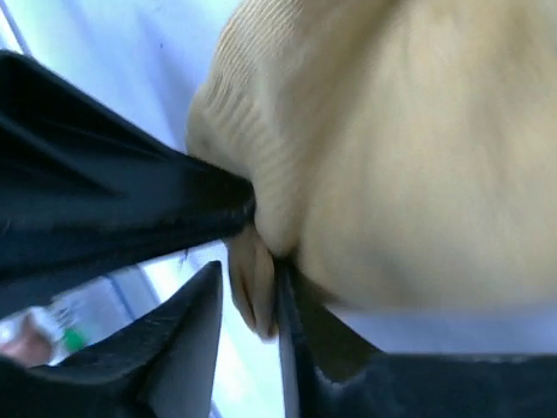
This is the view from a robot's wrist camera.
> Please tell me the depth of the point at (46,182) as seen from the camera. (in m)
0.116m
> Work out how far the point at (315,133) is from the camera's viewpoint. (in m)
0.110m
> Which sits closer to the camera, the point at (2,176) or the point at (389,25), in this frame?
the point at (389,25)
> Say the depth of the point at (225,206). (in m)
0.128m
